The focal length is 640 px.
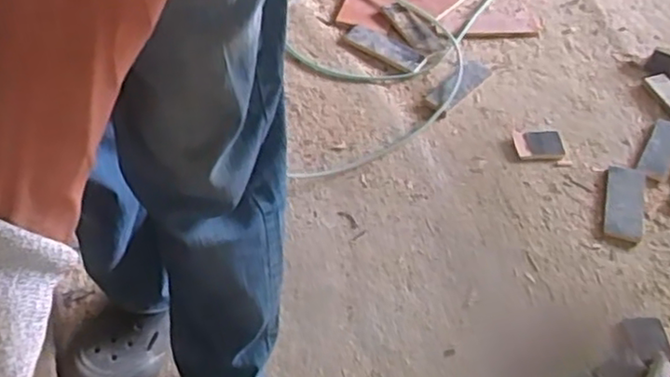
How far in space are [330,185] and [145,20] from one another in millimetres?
928

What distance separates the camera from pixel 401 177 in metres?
1.255

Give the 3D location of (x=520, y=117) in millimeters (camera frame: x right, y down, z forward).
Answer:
(405, -154, 1382)

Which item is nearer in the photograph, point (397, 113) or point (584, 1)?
point (397, 113)

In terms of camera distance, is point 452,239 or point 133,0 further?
point 452,239

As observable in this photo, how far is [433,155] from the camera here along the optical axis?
51.38 inches

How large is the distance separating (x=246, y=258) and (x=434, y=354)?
48.0 centimetres

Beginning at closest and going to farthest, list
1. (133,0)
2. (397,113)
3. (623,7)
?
(133,0)
(397,113)
(623,7)

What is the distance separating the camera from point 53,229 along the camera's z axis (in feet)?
1.183

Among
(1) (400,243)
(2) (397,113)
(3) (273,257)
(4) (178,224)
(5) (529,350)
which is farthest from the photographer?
(2) (397,113)

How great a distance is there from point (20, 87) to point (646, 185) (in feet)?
4.018

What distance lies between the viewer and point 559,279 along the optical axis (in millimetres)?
1121

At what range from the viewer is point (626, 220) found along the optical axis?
1201mm

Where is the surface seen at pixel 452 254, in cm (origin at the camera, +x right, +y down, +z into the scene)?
(21.4, 12.0, 115.2)

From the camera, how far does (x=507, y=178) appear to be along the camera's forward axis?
49.58 inches

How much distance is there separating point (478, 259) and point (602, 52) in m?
0.724

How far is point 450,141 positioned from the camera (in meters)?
1.329

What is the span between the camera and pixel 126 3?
313mm

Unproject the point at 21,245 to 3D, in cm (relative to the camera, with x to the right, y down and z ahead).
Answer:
(-16.0, 3.0, 34.5)

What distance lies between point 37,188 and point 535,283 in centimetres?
93.5

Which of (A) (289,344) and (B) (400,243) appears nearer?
(A) (289,344)

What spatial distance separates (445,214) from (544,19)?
2.339ft

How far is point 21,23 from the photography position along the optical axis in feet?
1.038
